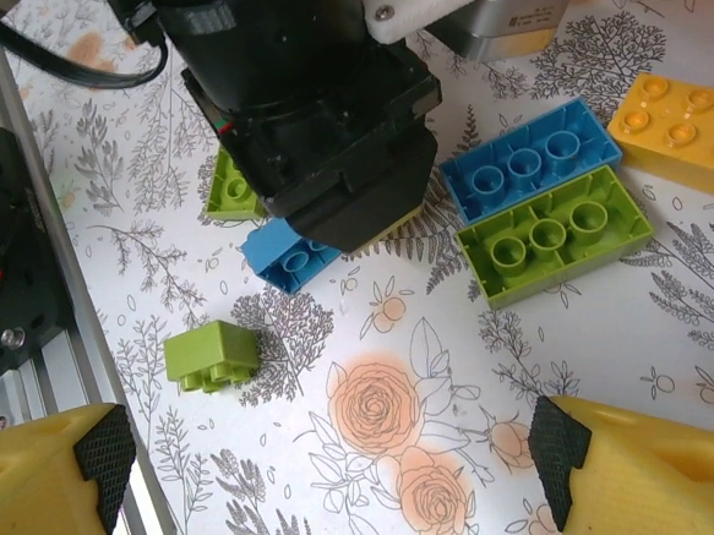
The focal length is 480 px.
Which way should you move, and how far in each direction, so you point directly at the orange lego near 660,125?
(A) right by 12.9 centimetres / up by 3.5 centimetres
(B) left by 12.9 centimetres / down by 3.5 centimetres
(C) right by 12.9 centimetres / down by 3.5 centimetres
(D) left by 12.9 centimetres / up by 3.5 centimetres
A
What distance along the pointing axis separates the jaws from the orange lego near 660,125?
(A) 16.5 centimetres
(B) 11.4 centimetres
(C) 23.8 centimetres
B
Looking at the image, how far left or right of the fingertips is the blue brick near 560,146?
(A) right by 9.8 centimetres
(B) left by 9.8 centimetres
A
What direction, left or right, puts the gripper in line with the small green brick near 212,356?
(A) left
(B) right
A
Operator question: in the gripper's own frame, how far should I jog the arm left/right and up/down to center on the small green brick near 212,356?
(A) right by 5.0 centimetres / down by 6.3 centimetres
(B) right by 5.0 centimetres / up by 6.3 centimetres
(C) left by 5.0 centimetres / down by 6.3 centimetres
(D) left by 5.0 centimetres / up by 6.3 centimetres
C
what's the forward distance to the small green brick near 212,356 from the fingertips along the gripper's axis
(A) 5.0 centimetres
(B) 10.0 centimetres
B
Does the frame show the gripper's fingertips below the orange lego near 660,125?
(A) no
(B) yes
B
